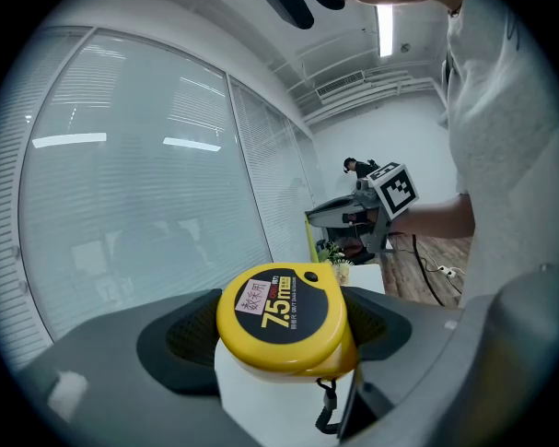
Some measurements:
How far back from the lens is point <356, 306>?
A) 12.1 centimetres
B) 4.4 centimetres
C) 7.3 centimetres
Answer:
C
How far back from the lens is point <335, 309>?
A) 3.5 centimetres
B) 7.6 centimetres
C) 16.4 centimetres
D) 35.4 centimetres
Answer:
B
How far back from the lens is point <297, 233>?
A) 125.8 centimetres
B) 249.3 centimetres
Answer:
A
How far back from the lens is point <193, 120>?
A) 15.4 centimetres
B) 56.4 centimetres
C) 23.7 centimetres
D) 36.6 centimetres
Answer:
B
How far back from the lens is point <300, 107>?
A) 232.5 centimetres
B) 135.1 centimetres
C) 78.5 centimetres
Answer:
A
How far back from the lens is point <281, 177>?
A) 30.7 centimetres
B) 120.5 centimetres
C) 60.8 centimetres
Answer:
B
